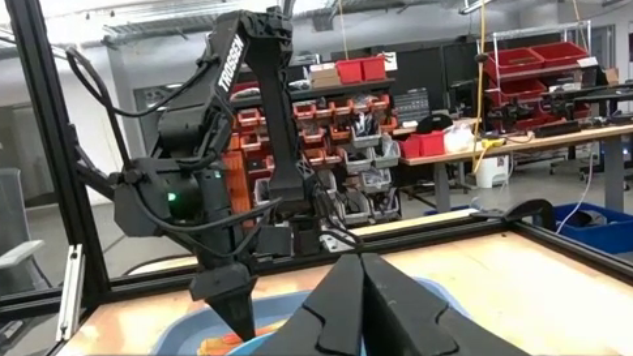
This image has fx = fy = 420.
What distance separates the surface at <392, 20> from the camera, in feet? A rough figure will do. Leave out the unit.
16
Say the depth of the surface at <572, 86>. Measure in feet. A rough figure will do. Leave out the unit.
12
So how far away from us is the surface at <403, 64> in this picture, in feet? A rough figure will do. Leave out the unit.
16
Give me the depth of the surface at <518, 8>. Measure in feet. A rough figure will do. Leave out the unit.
16
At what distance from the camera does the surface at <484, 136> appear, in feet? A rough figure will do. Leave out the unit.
8
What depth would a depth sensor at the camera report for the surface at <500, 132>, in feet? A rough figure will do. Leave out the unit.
9
